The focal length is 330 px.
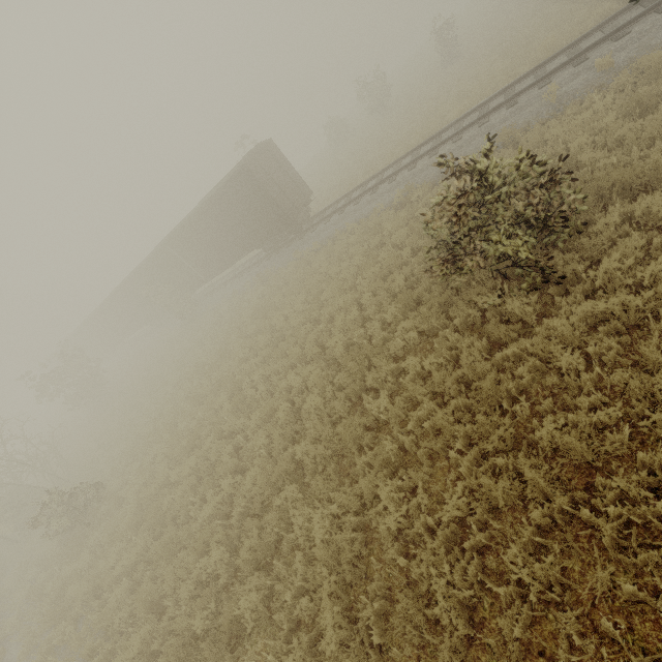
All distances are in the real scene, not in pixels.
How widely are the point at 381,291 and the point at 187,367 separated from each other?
12058 millimetres

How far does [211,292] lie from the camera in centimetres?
2609

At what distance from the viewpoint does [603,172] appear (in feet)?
24.3

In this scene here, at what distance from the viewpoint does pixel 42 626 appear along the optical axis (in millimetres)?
9734

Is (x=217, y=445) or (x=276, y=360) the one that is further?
(x=276, y=360)

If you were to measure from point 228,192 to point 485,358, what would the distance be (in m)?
16.2

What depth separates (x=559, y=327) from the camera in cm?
572

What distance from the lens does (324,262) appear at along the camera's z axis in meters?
14.3

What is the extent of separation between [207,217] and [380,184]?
10.2 m

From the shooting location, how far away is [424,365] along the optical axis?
7270mm

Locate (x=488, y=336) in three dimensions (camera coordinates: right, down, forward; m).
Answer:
(3.28, 0.12, 6.88)

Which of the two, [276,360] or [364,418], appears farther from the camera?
[276,360]

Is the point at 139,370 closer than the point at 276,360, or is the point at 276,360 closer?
the point at 276,360

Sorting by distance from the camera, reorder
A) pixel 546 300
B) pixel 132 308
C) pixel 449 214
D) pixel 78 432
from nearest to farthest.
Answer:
1. pixel 449 214
2. pixel 546 300
3. pixel 78 432
4. pixel 132 308

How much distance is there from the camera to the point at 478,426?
5434 mm

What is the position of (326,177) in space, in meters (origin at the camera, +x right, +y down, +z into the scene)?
(-0.41, -13.39, 28.84)

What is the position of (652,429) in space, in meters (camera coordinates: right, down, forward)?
(4.12, 1.27, 4.24)

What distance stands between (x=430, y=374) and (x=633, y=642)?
455 centimetres

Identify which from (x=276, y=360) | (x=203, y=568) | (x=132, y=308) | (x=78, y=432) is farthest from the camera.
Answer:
(x=132, y=308)

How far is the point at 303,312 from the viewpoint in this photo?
520 inches

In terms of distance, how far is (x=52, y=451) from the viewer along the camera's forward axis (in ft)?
55.2

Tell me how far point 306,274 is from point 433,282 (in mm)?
7658
